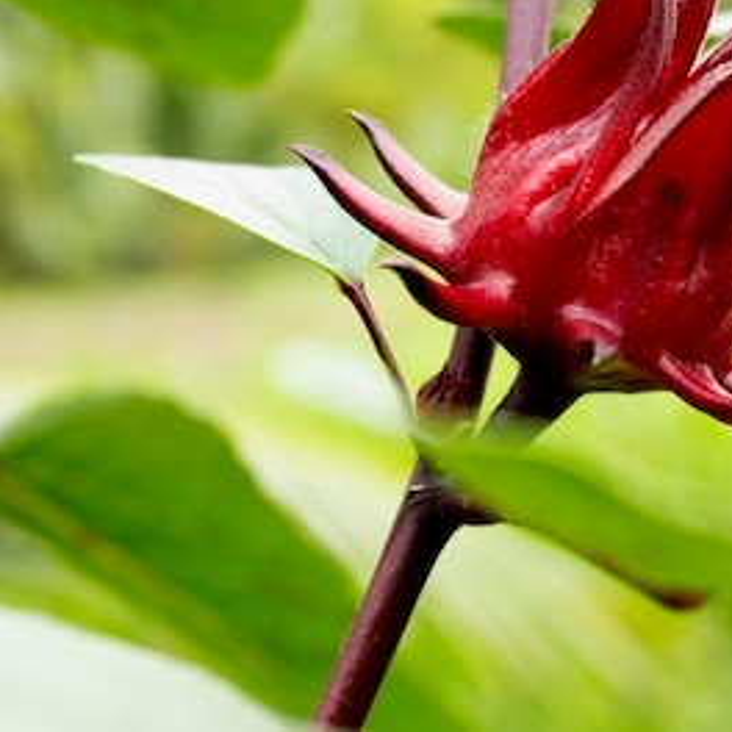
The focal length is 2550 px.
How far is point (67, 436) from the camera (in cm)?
30.2
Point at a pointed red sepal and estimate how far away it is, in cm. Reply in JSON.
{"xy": [381, 212], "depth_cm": 21.6}
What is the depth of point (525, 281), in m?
0.21
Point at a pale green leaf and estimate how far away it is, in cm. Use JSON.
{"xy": [256, 203], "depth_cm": 23.6}
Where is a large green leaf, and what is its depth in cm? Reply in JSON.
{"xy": [181, 544], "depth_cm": 29.6}
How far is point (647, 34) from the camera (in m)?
0.22
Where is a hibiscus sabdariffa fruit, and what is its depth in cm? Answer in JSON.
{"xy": [639, 189], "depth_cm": 21.3}
